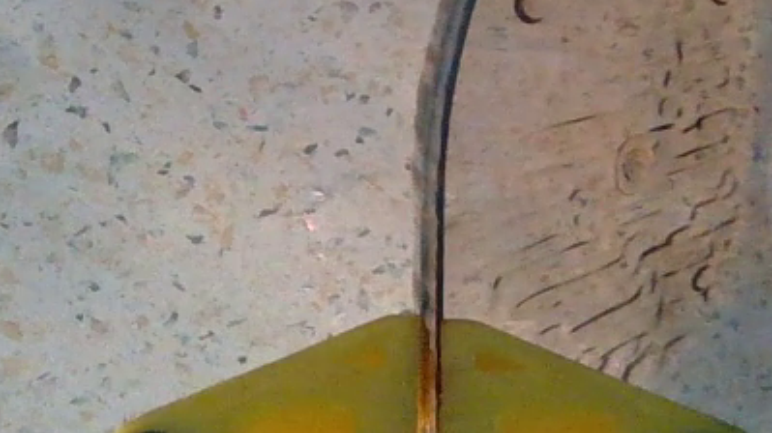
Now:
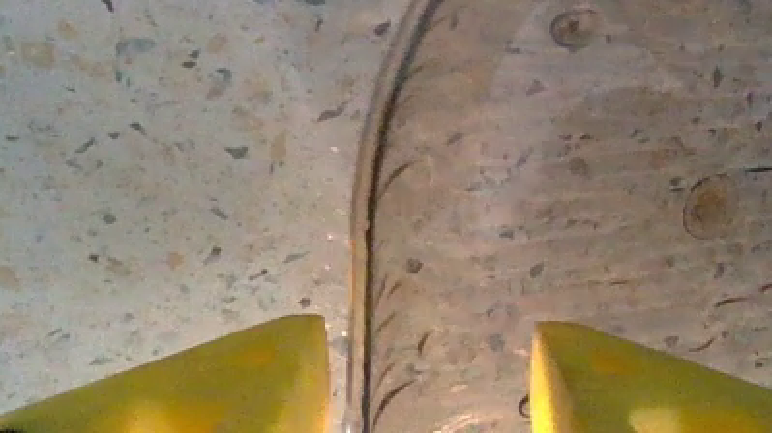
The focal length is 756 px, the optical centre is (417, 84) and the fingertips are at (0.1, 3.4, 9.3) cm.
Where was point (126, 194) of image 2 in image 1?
[109, 268]
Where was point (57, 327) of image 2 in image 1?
[46, 371]
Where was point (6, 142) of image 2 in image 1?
[23, 226]
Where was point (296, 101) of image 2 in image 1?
[242, 202]
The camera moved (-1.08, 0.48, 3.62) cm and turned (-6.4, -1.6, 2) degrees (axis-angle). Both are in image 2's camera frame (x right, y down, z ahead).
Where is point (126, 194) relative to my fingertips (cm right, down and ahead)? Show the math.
Match in image 1: (109, 268)
Lens distortion: small
Without the rotation = (109, 268) rotated by (6.4, 1.6, -2) degrees = (144, 189)
Disparity in x = 144 − 126 = 18 px
Pixels from centre = 144 − 417 = -273 px
Depth = (focal length × move right − pixels from centre × move ahead) / disparity = (756 × (-1.08) − (-273) × 3.62) / 18 = (-816.48 − (-988.26)) / 18 = 171.78 / 18 = 9.5 cm
Right of the camera = (x − centre x) × depth / focal length = (126 − 417) × 9.5 / 756 = -3.7 cm
Down from the camera = (y − centre y) × depth / focal length = (194 − 84) × 9.5 / 756 = 1.4 cm
From the fingertips = (right, down, depth) − fingertips = (-3.7, 1.4, 9.5) − (0.1, 3.4, 9.3) = (-3.8, -2.0, 0.2) cm
If I closed now, would that point be between the fingertips? maybe
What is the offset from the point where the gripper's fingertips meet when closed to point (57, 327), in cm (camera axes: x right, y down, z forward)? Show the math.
Match in image 1: (46, 371)
Lens distortion: small
Without the rotation = (46, 371) rotated by (6.4, 1.6, -2) degrees = (93, 287)
Disparity in y = 287 − 327 = -40 px
Pixels from centre = 287 − 84 = 203 px
Depth = (focal length × move down − pixels from centre × move ahead) / disparity = (756 × 0.48 − 203 × 3.62) / (-40) = (362.88 − 734.86) / (-40) = -371.98 / (-40) = 9.3 cm
Right of the camera = (x − centre x) × depth / focal length = (57 − 417) × 9.3 / 756 = -4.4 cm
Down from the camera = (y − centre y) × depth / focal length = (327 − 84) × 9.3 / 756 = 3.0 cm
From the fingertips = (right, down, depth) − fingertips = (-4.4, 3.0, 9.3) − (0.1, 3.4, 9.3) = (-4.5, -0.4, 0.0) cm
If I closed now, would that point be between the fingertips? maybe
